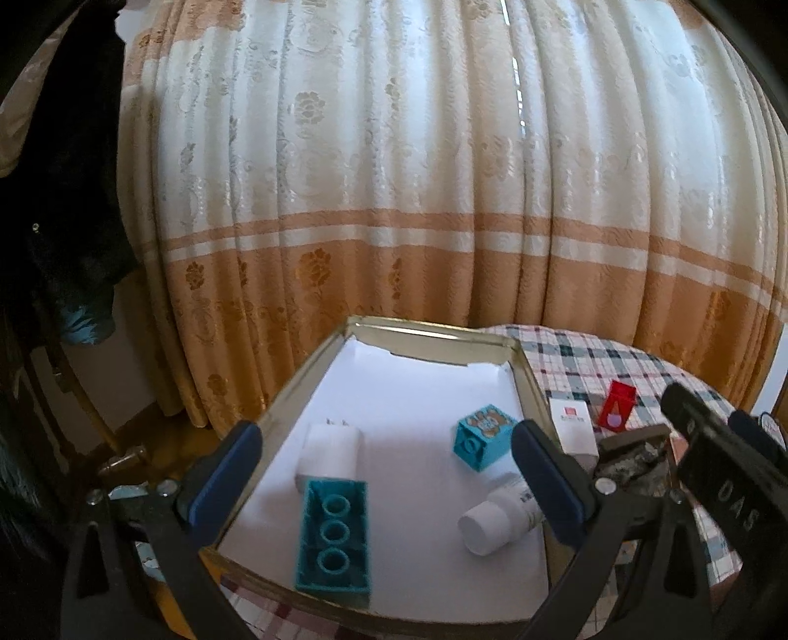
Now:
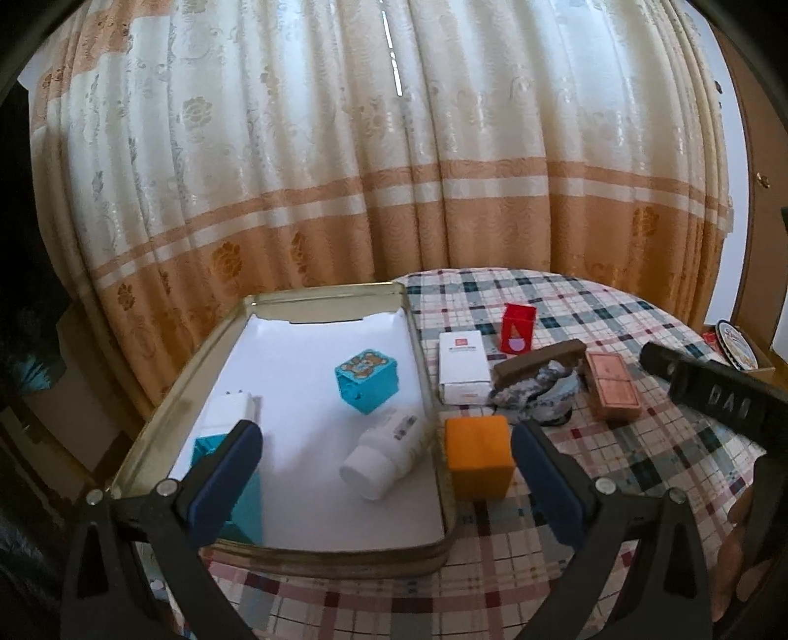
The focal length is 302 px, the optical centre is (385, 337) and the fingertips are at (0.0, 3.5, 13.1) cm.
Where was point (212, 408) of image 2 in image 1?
[313, 437]
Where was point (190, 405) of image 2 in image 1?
[279, 425]
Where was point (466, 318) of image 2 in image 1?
[563, 383]
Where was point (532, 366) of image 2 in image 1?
[629, 445]
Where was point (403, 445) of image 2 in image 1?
[526, 509]
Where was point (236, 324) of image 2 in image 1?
[335, 342]
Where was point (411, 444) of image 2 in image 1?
[533, 509]
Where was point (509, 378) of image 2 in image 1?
[611, 454]
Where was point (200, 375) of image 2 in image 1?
[296, 394]
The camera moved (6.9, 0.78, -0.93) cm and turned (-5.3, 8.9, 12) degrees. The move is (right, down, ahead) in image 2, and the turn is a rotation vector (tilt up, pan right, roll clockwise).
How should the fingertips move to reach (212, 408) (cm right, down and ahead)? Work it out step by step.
In image 1: (313, 437)
Lens distortion: too large to triangulate
Depth by eye: about 20.6 cm
Right of the camera: about -13.7 cm
Down from the camera: about 5.6 cm
Offset = (right, down, depth) - fingertips = (-13.7, 5.6, 20.6) - (0.0, 3.5, 13.1) = (-13.7, 2.1, 7.5) cm
Between the fingers? no
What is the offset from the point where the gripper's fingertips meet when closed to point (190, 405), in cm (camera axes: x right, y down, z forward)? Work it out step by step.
In image 1: (279, 425)
Lens distortion: too large to triangulate
Depth by eye: about 21.4 cm
Right of the camera: about -16.6 cm
Down from the camera: about 5.9 cm
Offset = (right, down, depth) - fingertips = (-16.6, 5.9, 21.4) - (0.0, 3.5, 13.1) = (-16.6, 2.4, 8.3) cm
Between the fingers? no
